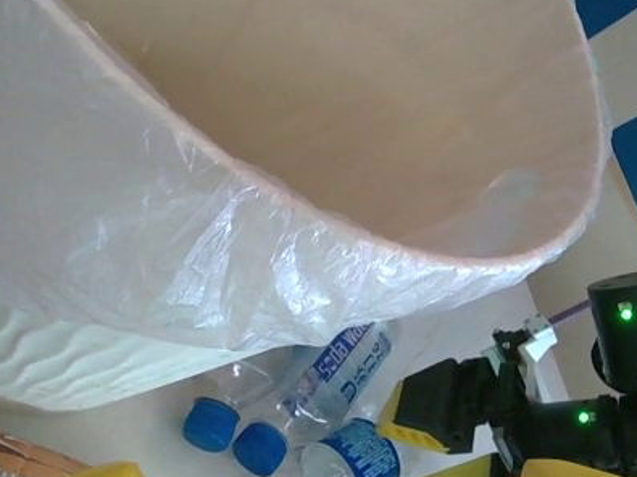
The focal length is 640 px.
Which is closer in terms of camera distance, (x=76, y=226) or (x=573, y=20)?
(x=76, y=226)

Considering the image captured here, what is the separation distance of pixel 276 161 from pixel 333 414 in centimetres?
17.2

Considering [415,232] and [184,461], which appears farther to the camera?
[184,461]

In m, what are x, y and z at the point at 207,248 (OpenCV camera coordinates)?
(-0.023, 0.002, 0.129)

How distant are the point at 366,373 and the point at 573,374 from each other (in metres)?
0.389

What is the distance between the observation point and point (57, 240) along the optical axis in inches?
5.26

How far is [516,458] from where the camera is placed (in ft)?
1.213

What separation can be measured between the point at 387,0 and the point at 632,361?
236mm

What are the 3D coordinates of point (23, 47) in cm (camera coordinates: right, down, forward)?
(-5.0, -3.3, 10.9)

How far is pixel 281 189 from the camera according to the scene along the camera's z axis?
0.123 meters

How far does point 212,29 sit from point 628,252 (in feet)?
1.802

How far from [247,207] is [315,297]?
0.031 meters

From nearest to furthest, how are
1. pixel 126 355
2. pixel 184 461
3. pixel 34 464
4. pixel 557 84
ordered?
pixel 126 355, pixel 557 84, pixel 34 464, pixel 184 461

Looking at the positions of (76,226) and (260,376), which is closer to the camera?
(76,226)

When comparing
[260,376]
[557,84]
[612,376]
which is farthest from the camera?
[260,376]

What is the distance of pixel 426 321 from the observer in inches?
23.68

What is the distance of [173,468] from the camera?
39.3cm

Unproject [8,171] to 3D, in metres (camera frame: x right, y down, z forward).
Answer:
(-0.061, -0.013, 0.126)

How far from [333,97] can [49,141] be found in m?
0.263

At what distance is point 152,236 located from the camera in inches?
4.99

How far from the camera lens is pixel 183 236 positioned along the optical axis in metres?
0.126

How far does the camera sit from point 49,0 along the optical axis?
10.5cm

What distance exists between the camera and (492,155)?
281mm
